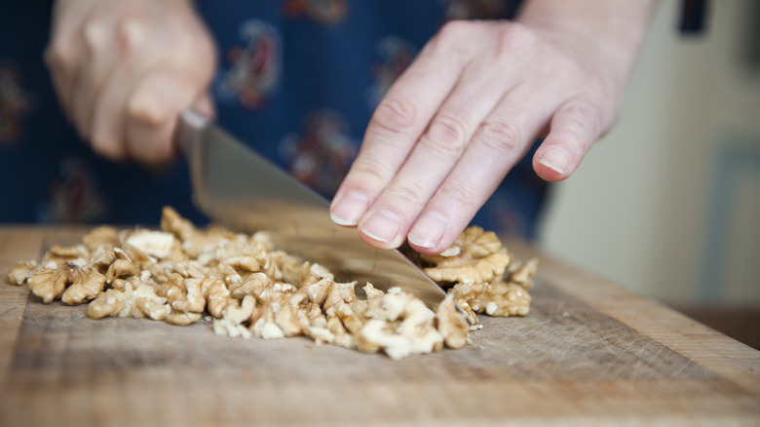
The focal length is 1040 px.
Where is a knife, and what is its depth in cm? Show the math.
Position in the image: (285, 211)
Edges: (173, 138), (435, 306)
Apparent size = √((435 - 173)² + (306 - 138)²) = 311 px
Real size ≈ 15.0 cm
Depth = focal length × real size / apparent size = 1040 × 15.0 / 311 = 50.2 cm
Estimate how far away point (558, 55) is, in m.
0.481
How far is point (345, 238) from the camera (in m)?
0.452
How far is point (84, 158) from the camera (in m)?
0.667
